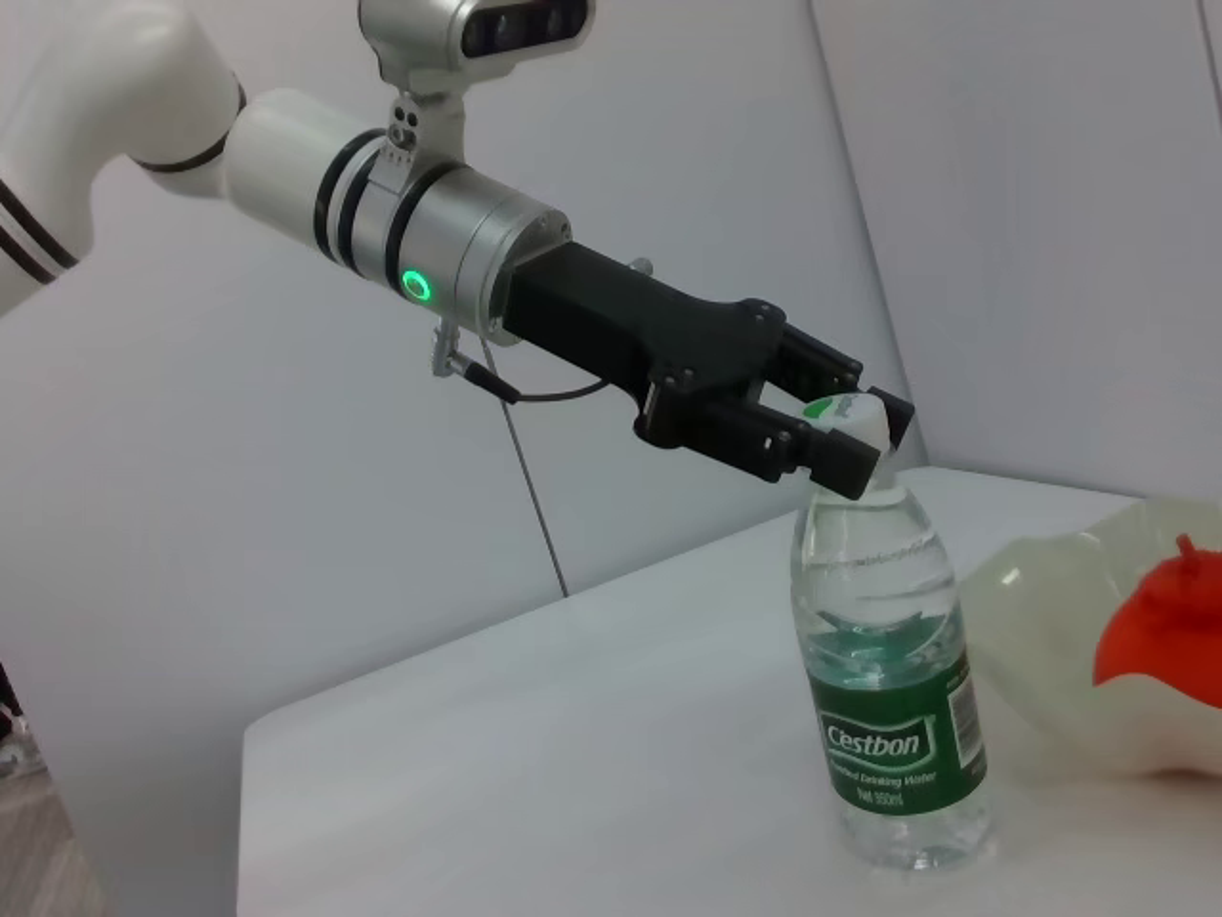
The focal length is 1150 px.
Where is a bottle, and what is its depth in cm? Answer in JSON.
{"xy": [890, 709], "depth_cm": 41.3}
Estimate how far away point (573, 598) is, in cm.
91.3
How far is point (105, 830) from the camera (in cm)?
83.7
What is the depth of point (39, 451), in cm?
80.0
